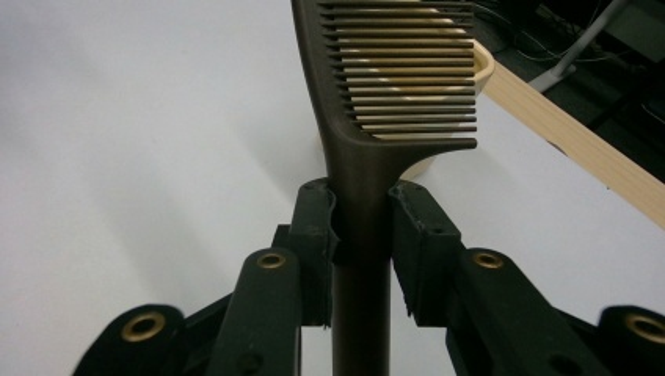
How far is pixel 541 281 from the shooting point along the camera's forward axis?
0.255 meters

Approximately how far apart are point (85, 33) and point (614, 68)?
6.390 feet

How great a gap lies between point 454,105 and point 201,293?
0.196 m

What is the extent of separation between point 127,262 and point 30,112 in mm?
160

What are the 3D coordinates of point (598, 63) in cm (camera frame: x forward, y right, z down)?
(153.9, 121.2, -56.5)

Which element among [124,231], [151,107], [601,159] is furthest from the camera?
[601,159]

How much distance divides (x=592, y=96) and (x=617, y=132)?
8.05 inches

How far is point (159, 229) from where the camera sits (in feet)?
0.770

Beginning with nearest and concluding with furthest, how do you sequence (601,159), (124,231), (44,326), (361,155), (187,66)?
(361,155)
(44,326)
(124,231)
(187,66)
(601,159)

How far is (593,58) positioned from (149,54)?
71.75 inches

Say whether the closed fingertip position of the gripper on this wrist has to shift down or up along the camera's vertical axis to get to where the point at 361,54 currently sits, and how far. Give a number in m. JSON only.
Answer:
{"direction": "up", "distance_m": 0.039}

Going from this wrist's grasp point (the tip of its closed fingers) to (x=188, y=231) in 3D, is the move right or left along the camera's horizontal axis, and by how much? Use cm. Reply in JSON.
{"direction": "left", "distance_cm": 10.8}

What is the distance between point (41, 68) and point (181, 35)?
0.121 meters

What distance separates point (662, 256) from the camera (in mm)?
281

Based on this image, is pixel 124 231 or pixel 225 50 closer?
pixel 124 231

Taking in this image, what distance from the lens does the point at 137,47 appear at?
323mm

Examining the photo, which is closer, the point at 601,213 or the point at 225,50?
the point at 601,213

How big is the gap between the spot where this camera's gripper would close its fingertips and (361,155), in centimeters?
3.4

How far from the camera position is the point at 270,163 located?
275 mm

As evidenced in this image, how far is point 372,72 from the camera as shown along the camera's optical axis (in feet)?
0.269

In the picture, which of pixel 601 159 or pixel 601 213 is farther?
pixel 601 159

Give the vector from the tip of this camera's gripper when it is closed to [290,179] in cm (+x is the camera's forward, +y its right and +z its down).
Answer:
(15.8, -4.1, -1.3)

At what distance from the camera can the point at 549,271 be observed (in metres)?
0.260

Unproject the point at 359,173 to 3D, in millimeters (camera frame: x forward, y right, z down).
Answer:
(82, 7, -3)

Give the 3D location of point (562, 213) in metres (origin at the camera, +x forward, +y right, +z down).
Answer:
(0.290, 0.197, 0.023)

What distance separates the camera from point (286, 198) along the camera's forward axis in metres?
0.261

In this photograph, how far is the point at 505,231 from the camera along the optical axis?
274 mm
